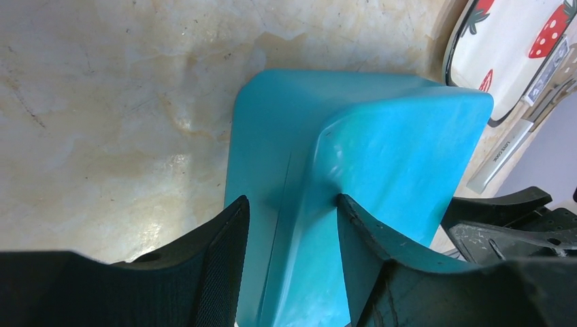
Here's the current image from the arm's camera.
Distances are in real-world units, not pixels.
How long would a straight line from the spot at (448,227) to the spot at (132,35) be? 0.294 m
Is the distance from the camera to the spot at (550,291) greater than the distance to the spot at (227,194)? no
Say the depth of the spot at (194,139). 0.152 m
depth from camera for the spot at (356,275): 0.102 m
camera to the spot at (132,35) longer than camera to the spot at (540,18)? no
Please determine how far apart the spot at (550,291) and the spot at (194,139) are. 0.146 m
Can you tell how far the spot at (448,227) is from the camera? 0.283 m
